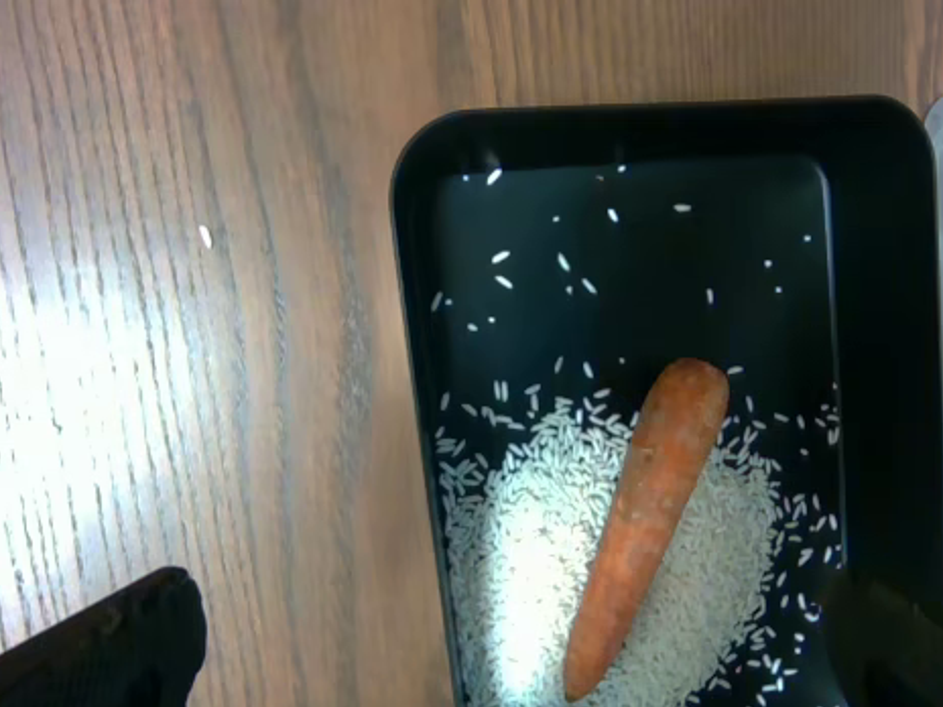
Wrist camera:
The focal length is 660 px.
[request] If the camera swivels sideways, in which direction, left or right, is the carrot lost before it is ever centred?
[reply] left
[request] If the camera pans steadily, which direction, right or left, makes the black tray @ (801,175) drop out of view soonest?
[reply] left
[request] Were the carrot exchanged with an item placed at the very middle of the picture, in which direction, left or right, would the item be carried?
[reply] right
